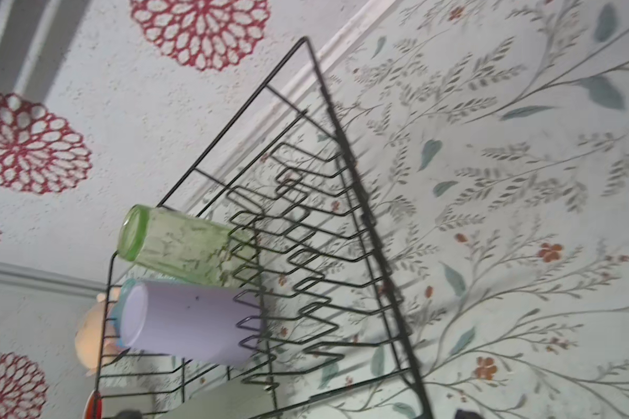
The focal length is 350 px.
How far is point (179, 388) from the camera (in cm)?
53.8
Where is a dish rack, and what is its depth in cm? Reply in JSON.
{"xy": [332, 361], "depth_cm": 32.9}
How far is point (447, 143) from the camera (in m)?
0.328
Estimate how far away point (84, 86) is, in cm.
49.8
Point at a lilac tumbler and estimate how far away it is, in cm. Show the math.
Location: (182, 320)
Opposite edges: (122, 308), (259, 332)
Size in pixels = sqrt((259 - 122)**2 + (332 - 308)**2) = 139 px
True size ~ 14.3 cm
Depth = focal length * true size / size in pixels = 350 * 14.3 / 139 = 36.0 cm
